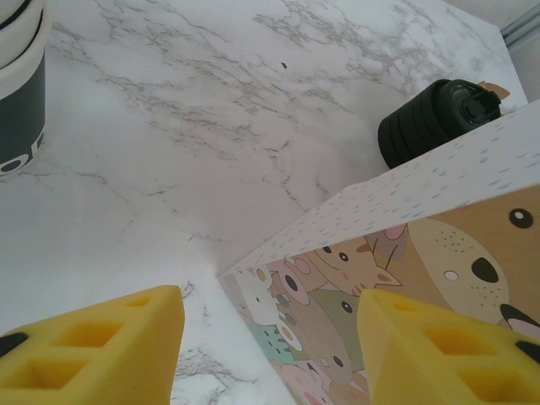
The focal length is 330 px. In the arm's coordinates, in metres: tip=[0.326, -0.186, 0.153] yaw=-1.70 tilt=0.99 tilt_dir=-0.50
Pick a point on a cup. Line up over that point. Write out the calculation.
Cup: pixel (23, 76)
Where the gripper would land: (167, 317)
Error right in the image ≈ -0.085 m
Error up in the image ≈ 0.081 m
Image right, in the arm's axes = (cos(yaw), sin(yaw)) = (cos(-1.70), sin(-1.70)) = (-0.129, -0.992)
Image up, in the arm's axes = (-sin(yaw), cos(yaw)) = (0.992, -0.129)
Move = error right · image right + error up · image up = -0.085 · (-0.129, -0.992) + 0.081 · (0.992, -0.129) = (0.091, 0.074) m
Goal = tip + move = (0.326, -0.186) + (0.091, 0.074) = (0.417, -0.112) m
Length of the move = √(0.091² + 0.074²) = 0.117 m
Lined up already (within 0.02 m)? 0.117 ≥ 0.02, so no
